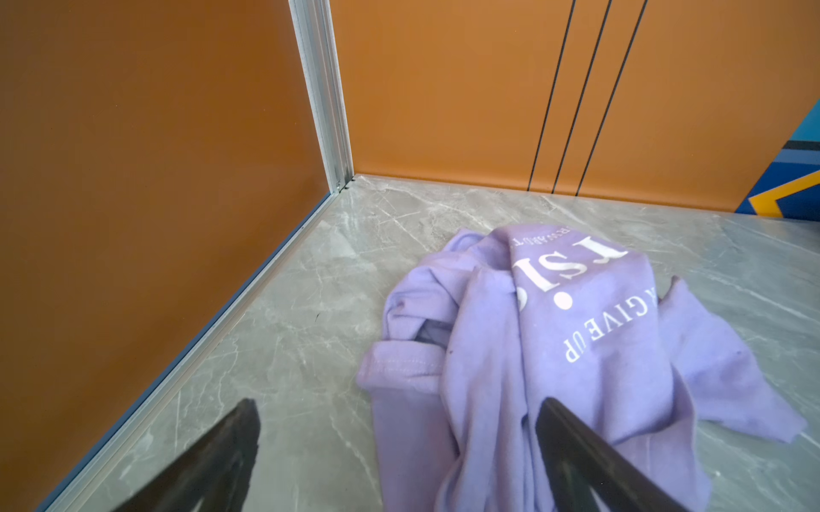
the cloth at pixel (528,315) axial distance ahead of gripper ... 0.08m
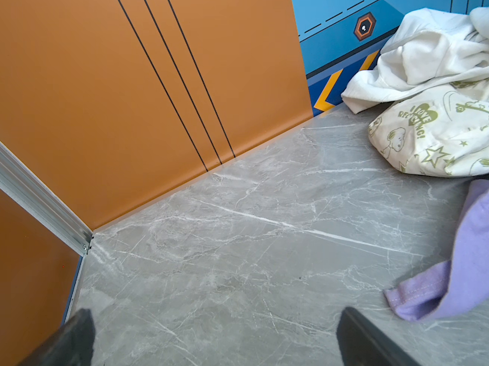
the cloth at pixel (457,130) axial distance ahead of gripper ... 0.22m
